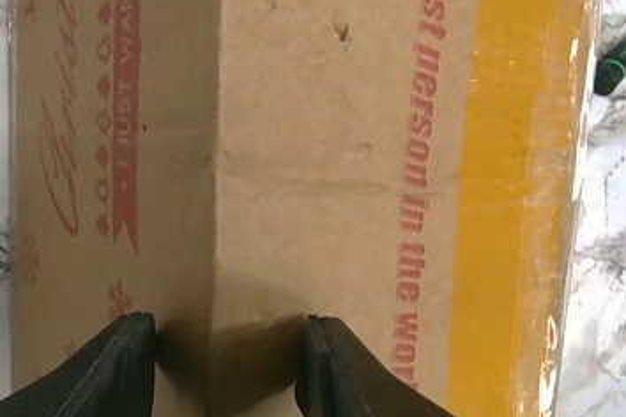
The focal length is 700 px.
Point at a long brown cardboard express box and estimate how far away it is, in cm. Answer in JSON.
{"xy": [303, 27], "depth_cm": 13.6}
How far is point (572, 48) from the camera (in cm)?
18.1
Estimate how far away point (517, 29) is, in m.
0.168
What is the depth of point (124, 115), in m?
0.160
